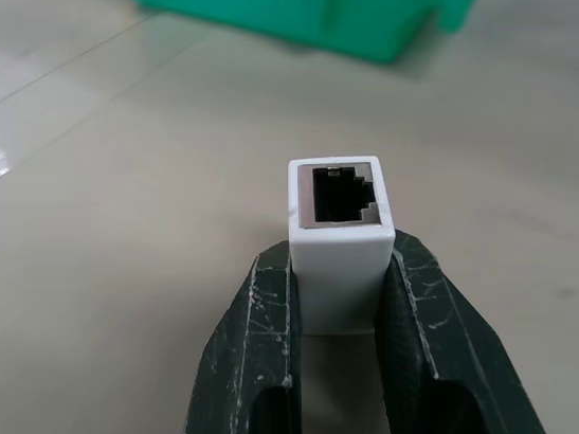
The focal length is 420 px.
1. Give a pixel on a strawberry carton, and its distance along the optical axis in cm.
No strawberry carton in view
